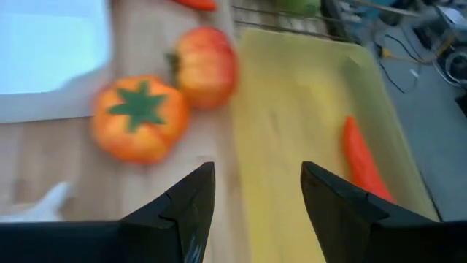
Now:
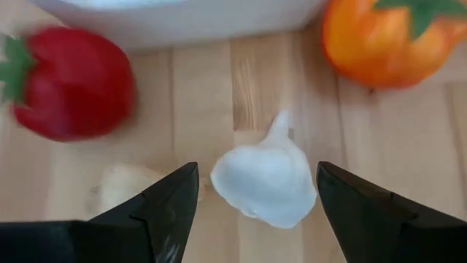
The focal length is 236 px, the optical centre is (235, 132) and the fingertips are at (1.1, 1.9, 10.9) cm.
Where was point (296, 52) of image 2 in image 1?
[85, 135]
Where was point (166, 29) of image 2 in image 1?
out of view
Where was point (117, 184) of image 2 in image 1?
out of view
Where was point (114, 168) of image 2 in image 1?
out of view
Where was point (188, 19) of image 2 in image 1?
out of view
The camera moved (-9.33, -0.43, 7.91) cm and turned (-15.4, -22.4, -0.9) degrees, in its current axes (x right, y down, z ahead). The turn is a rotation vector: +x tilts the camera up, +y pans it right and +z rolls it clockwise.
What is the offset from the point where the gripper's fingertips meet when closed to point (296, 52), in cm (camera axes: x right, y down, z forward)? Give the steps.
Same point in image 1: (85, 135)
Lens distortion: small
Corrected for the turn = (85, 135) rotated by (15.4, 22.4, 0.9) degrees = (191, 72)
Parallax in x = 191 - 296 = -105 px
Pixels from centre = 191 - 235 = -44 px
Depth = (focal length · move right - pixels from centre · move ahead) / parallax = (236 · (-9.33) - (-44) · 7.91) / (-105) = (-2201.88 - (-348.04)) / (-105) = -1853.84 / (-105) = 17.7 cm
Right of the camera = (x - centre x) · depth / focal length = (296 - 235) · 17.7 / 236 = 4.6 cm
Down from the camera = (y - centre y) · depth / focal length = (52 - 132) · 17.7 / 236 = -6.0 cm
Offset = (right, down, depth) - fingertips = (4.6, -6.0, 17.7) - (1.1, 1.9, 10.9) = (3.5, -7.9, 6.8) cm
Between the fingers? no
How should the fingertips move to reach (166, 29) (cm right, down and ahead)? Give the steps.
Same point in image 1: out of view, so can't triangulate
Estimated depth ≈ 14.6 cm
Right of the camera = (x - centre x) · depth / focal length = (166 - 235) · 14.6 / 236 = -4.3 cm
Down from the camera = (y - centre y) · depth / focal length = (29 - 132) · 14.6 / 236 = -6.4 cm
Offset = (right, down, depth) - fingertips = (-4.3, -6.4, 14.6) - (1.1, 1.9, 10.9) = (-5.4, -8.3, 3.7) cm
Between the fingers? no
